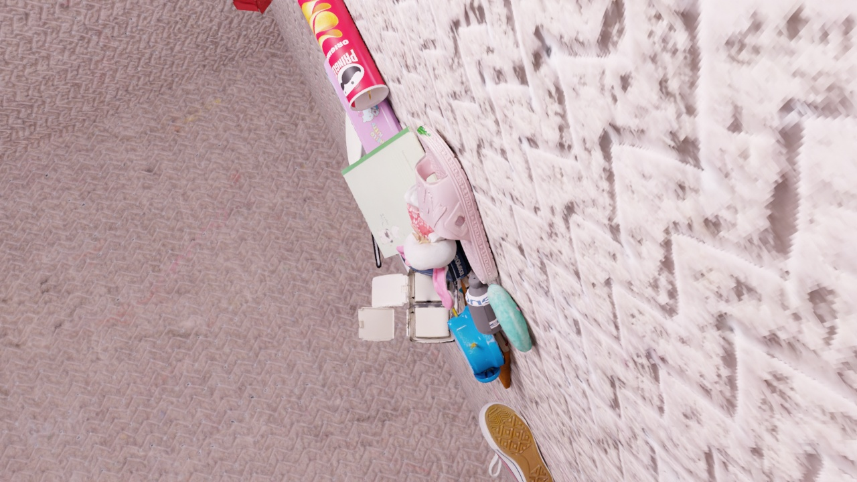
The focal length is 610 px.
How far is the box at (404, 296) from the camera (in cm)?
117.1
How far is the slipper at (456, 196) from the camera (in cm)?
81.1
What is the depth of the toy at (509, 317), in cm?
82.7
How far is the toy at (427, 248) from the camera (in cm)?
92.6
